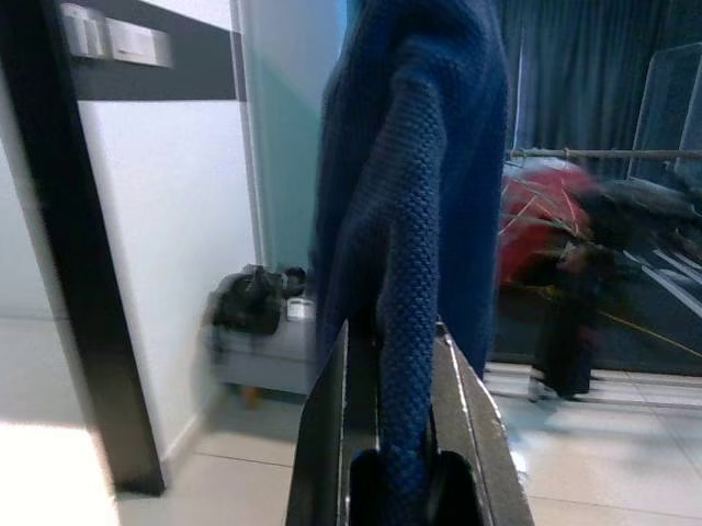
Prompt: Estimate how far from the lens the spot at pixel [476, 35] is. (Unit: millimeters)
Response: About 90 millimeters.

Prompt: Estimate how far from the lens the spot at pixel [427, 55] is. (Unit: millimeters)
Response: About 84 millimeters.

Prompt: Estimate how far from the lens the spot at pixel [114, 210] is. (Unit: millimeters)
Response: About 928 millimeters.

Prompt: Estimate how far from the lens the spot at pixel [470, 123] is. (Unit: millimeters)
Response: About 94 millimeters.

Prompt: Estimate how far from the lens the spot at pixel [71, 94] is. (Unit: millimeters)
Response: About 853 millimeters.

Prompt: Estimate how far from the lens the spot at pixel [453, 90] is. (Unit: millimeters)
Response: About 86 millimeters.

